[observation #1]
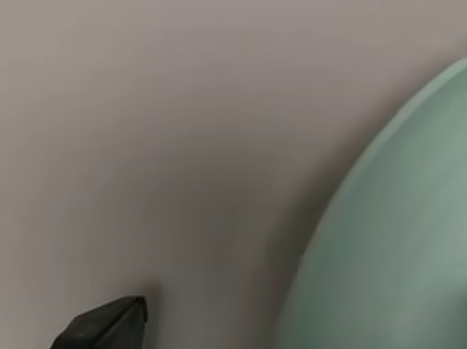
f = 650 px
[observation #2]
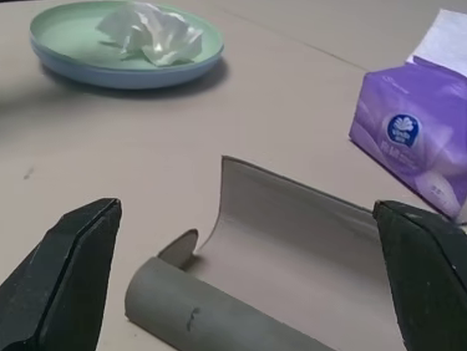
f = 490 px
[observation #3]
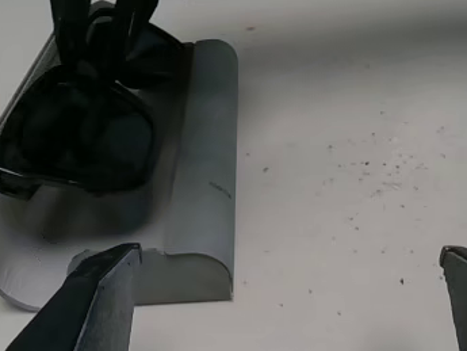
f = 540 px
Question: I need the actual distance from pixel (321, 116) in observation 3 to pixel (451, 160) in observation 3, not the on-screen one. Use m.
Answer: approx 0.066 m

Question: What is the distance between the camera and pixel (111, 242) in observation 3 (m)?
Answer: About 0.209 m.

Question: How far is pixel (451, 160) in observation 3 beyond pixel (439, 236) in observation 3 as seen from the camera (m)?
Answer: Depth difference is 0.032 m.

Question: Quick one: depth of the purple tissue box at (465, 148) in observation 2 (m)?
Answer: Around 0.312 m.

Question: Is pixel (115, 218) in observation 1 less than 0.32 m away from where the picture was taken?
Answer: yes

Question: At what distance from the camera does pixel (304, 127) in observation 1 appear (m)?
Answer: About 0.152 m.

